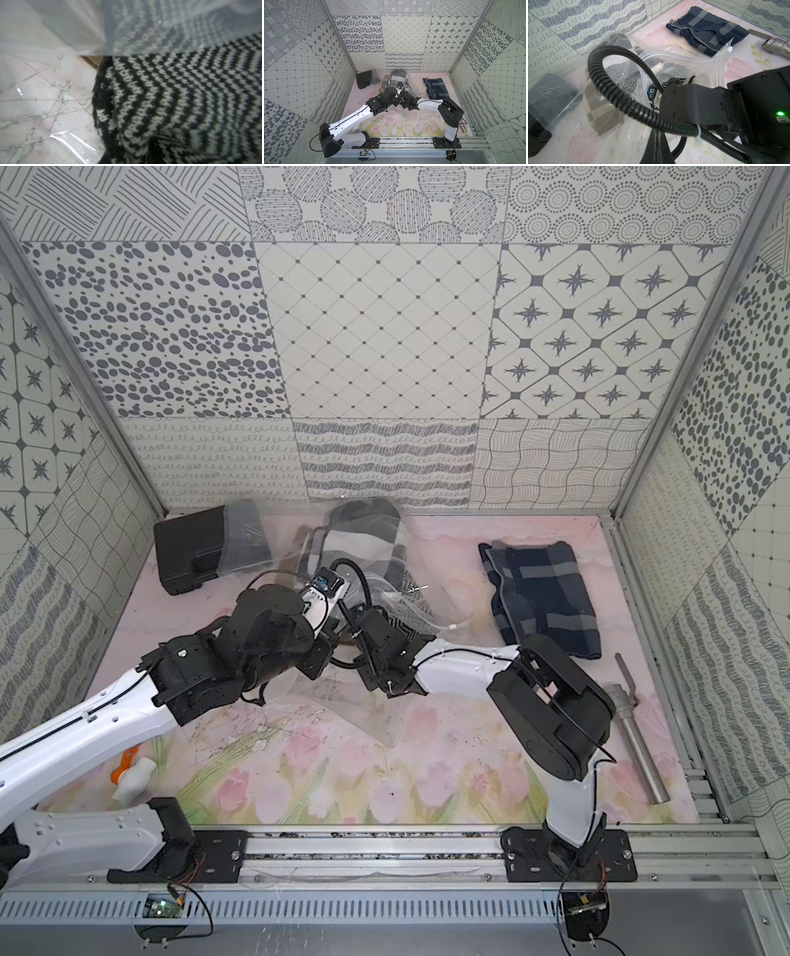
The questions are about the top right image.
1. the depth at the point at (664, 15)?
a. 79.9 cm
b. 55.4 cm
b.
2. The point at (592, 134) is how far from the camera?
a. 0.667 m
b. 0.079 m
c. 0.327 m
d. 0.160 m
c.
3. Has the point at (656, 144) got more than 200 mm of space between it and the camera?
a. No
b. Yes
a.
